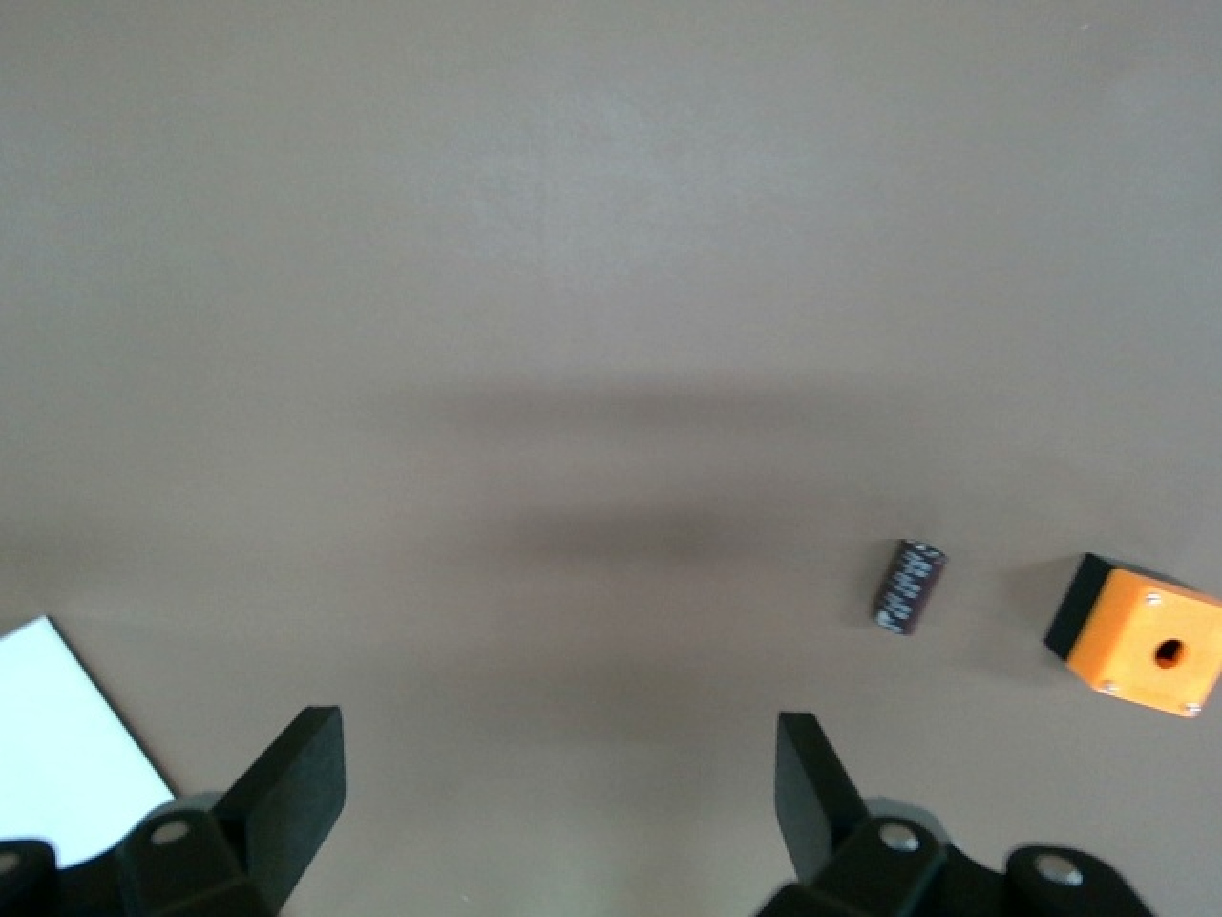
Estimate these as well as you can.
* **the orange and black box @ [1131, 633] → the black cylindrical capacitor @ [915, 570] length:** 134 mm
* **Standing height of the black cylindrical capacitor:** 29 mm
